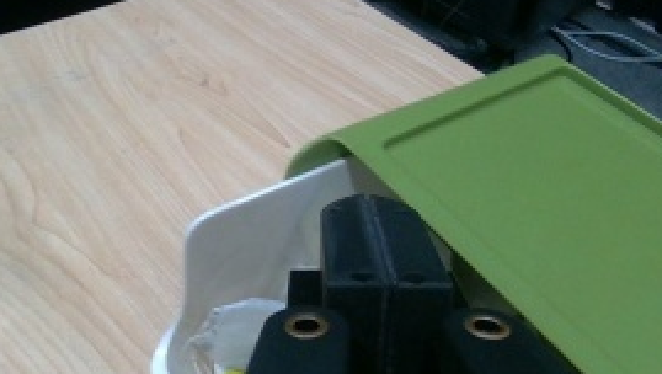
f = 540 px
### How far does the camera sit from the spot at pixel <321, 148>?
18.0 centimeters.

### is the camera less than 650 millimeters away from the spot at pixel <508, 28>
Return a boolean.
False

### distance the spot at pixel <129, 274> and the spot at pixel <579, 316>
22.4 centimeters.

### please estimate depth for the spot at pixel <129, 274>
28.3 centimeters.

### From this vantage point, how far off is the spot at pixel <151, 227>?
30.8 centimeters.

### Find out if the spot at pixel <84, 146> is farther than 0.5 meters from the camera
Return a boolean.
False

